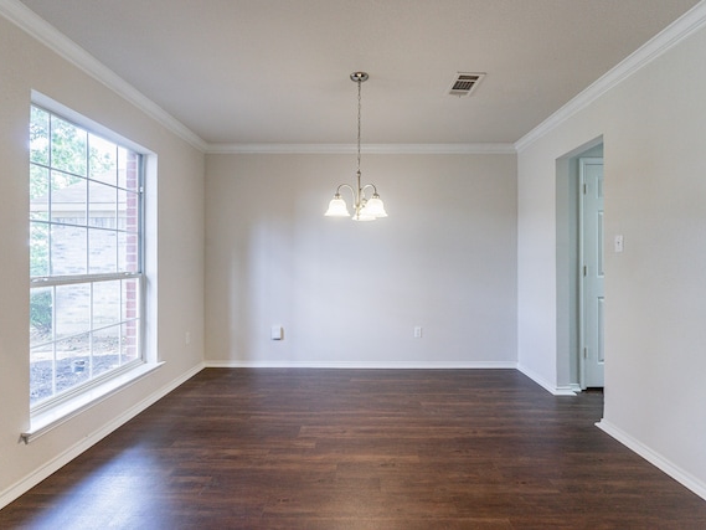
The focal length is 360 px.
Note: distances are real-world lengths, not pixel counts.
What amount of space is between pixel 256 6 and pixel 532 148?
3.08 meters

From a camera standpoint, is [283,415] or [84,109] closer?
[84,109]

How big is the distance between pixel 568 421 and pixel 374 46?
10.1 ft

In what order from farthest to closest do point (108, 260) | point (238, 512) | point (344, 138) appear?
point (344, 138), point (108, 260), point (238, 512)

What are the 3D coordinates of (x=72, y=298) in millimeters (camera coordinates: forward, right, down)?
(2490, -1911, 229)

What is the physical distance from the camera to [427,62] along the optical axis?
7.88ft

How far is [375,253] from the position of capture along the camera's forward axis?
4210mm

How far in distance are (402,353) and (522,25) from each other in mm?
3263

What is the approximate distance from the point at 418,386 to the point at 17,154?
346 centimetres

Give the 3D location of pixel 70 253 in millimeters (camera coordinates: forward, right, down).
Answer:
(2465, -1908, -76)

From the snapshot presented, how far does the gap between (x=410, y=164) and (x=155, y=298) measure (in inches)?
118

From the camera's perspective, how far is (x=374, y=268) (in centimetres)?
421

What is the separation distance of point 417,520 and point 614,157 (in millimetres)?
2686

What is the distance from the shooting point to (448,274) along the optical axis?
4.19m

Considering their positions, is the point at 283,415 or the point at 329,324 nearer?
the point at 283,415

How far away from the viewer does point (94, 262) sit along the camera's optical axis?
2.72 metres

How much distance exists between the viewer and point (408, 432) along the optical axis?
263 cm

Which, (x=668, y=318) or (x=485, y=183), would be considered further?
(x=485, y=183)

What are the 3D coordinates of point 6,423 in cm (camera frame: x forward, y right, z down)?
(190, -180, 83)

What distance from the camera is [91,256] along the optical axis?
2678 millimetres

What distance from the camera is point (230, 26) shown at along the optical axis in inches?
81.5

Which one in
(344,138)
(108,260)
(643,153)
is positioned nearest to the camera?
(643,153)

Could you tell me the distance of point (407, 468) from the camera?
2172 millimetres
